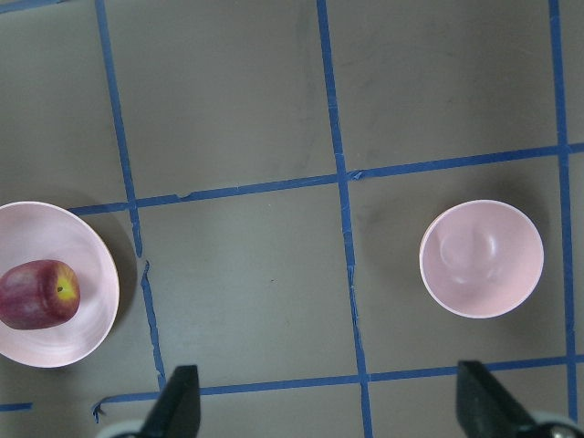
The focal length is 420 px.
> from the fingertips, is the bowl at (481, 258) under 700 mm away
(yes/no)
yes
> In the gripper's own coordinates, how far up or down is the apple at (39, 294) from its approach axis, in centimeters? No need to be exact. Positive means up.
-5
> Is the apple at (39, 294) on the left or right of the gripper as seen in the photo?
left
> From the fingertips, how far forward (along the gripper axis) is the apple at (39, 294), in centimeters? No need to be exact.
26
